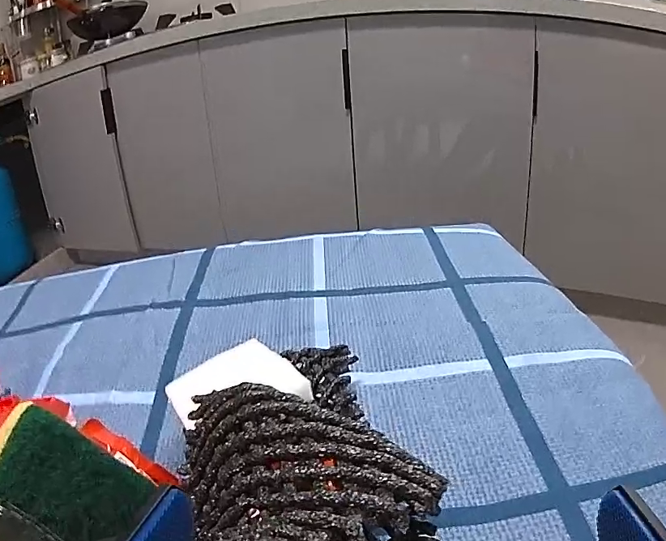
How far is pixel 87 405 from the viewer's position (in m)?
0.29

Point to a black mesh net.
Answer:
(304, 507)

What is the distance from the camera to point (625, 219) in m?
1.01

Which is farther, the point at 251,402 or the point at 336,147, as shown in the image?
the point at 336,147

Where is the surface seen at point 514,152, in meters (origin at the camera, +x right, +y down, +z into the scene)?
(0.398, -0.277, 1.061)

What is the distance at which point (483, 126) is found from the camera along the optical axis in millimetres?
1063

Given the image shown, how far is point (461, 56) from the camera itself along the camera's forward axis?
101.1cm

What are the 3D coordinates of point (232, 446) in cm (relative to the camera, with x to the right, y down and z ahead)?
(-3.1, 5.2, 14.1)

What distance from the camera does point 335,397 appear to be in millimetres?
239

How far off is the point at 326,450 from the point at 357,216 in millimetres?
1181

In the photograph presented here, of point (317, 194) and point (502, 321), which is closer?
point (502, 321)

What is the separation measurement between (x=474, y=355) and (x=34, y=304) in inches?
16.33

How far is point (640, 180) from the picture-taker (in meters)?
0.96

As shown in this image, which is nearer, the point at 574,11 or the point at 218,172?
the point at 574,11

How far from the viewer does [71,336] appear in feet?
1.22

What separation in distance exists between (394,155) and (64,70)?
1179mm

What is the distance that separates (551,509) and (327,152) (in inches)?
44.71

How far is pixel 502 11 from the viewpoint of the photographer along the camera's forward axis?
0.92 meters
